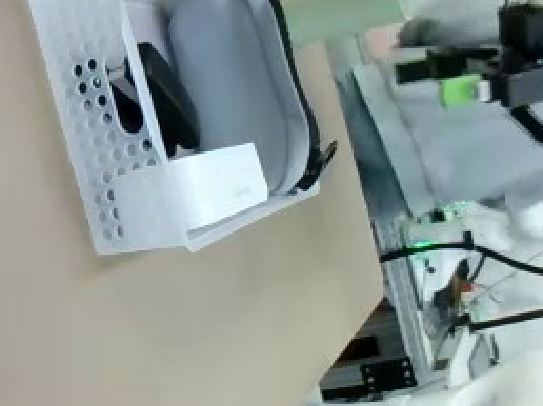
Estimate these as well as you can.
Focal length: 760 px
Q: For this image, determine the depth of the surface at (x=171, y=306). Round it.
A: About 56 cm.
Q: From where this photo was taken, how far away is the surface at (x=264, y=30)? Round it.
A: About 64 cm.
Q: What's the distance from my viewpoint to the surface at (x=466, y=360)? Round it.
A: About 220 cm.
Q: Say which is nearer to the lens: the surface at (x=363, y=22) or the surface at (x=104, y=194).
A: The surface at (x=104, y=194).
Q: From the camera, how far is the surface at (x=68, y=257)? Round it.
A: About 46 cm.
